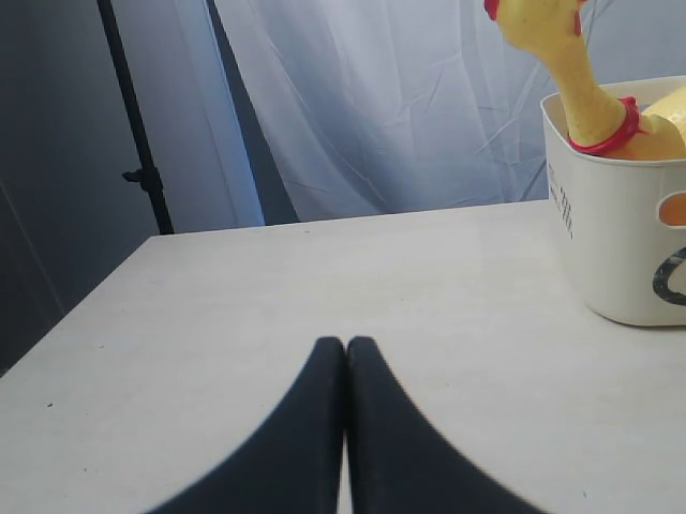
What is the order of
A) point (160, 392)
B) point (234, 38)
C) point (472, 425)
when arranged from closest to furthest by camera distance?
point (472, 425), point (160, 392), point (234, 38)

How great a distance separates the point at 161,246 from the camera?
737 mm

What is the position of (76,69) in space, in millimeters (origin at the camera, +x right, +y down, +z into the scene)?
(-541, -334, 1087)

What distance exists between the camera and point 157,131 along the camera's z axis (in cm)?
109.4

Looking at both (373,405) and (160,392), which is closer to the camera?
(373,405)

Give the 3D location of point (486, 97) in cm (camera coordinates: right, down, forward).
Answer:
(20.8, -19.4, 76.3)

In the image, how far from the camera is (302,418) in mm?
82

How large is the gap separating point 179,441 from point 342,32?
1.976ft

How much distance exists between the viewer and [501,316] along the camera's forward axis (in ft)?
1.538

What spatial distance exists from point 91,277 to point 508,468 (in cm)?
128.7

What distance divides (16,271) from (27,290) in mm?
65

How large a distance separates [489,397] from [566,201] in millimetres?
186

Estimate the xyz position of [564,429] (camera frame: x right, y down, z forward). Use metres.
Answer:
(0.147, 0.130, 0.351)

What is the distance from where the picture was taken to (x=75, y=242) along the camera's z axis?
1.333 meters

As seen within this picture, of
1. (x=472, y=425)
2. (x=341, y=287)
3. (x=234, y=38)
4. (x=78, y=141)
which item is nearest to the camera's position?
(x=472, y=425)

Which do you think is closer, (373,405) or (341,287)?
(373,405)

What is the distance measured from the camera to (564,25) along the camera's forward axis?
31.5 cm

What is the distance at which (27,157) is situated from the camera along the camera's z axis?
48.92 inches

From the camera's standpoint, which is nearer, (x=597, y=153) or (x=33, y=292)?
(x=597, y=153)

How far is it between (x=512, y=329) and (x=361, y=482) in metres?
0.407

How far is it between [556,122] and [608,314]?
0.220m

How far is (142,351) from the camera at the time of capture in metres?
0.514

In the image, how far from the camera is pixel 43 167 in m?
1.242
